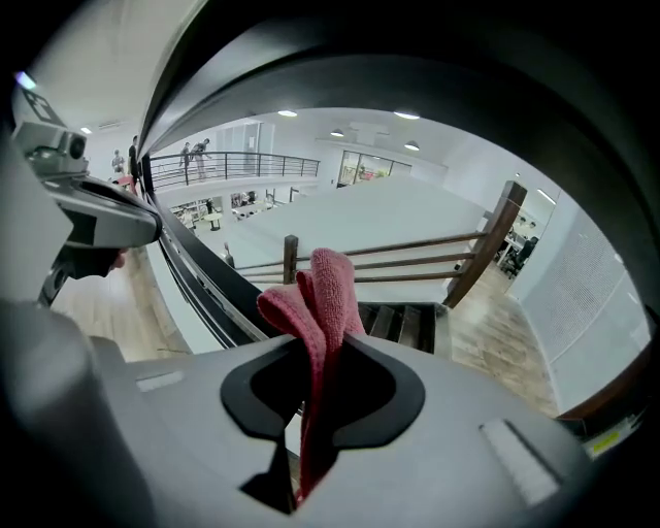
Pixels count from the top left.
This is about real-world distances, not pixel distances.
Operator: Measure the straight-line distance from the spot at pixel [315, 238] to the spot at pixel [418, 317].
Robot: 129cm.
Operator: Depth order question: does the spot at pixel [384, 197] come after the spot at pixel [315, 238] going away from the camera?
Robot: Nope.
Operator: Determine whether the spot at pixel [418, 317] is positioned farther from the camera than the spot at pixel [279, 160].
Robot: Nope.
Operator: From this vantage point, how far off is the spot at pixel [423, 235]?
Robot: 111cm.
